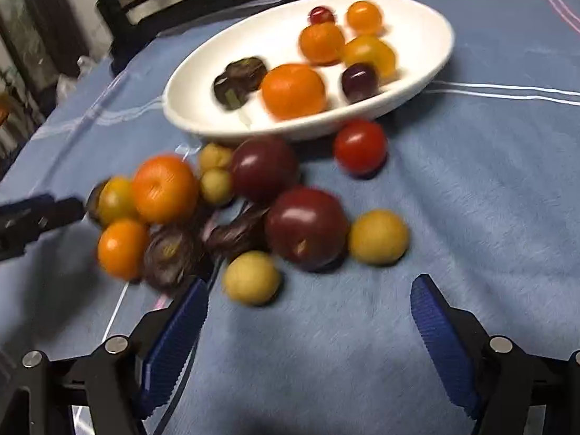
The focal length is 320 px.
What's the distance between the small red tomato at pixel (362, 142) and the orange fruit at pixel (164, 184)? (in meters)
Approximately 0.112 meters.
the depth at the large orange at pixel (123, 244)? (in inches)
Approximately 6.5 inches.
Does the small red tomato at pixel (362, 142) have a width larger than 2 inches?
No.
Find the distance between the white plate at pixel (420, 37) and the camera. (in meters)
Approximately 0.253 meters.
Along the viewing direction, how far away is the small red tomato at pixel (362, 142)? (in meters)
Approximately 0.174 meters.
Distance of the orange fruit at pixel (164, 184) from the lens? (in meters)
Approximately 0.168 meters.
